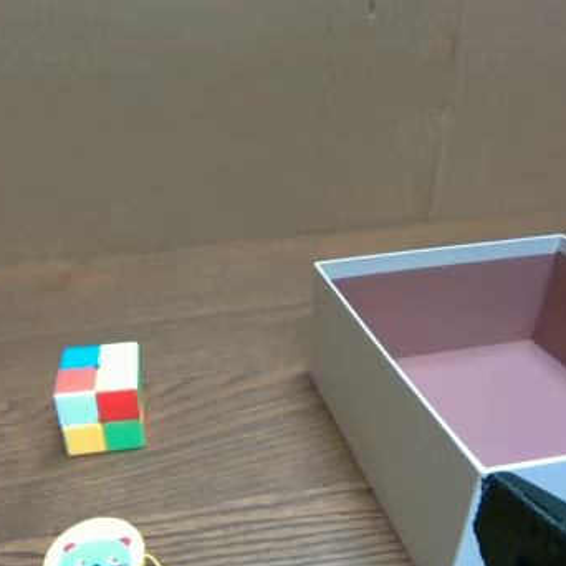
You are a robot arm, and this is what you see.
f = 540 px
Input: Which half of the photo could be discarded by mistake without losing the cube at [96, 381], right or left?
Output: right
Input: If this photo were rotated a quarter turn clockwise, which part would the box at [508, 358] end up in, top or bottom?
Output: bottom
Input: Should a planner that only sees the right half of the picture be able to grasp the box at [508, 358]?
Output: yes
